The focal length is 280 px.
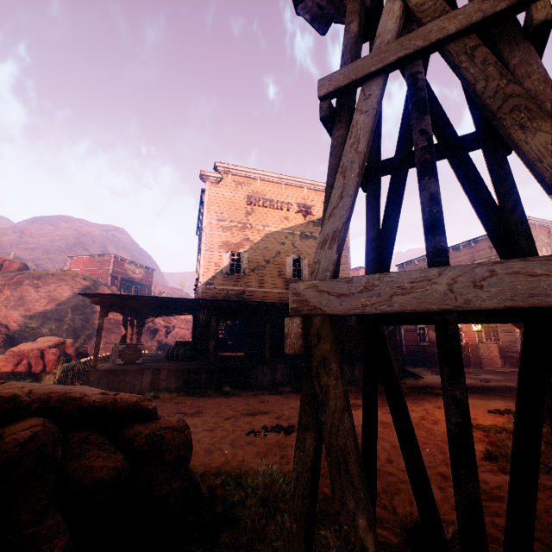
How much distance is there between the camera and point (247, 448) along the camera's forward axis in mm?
5465

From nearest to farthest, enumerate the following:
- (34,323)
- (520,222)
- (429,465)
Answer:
1. (520,222)
2. (429,465)
3. (34,323)

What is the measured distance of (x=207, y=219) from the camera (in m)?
16.7

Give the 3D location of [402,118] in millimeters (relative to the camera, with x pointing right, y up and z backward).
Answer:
(1156, 1440, -2525)

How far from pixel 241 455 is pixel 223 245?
12872mm

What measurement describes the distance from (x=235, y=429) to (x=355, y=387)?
7.28m

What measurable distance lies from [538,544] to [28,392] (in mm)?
4884

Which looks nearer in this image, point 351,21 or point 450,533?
point 351,21

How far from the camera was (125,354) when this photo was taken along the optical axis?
40.1 feet

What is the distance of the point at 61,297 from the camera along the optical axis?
24203 mm

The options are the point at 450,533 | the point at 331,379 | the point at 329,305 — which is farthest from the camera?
the point at 450,533

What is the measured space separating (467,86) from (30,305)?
29.9m

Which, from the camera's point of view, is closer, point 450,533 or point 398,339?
point 450,533

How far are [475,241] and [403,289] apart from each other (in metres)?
30.2

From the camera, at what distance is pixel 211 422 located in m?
7.18

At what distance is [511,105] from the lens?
3.96ft

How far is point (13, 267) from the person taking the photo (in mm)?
28219

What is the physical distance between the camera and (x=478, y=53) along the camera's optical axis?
1354 mm

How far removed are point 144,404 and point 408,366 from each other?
22182 mm

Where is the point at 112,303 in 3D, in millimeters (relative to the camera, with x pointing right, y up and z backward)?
(-6278, -1044, -10602)

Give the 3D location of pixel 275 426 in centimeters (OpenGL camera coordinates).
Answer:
(-1, -368, -675)

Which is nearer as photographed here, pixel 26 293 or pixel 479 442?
pixel 479 442

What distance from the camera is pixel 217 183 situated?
57.0 feet
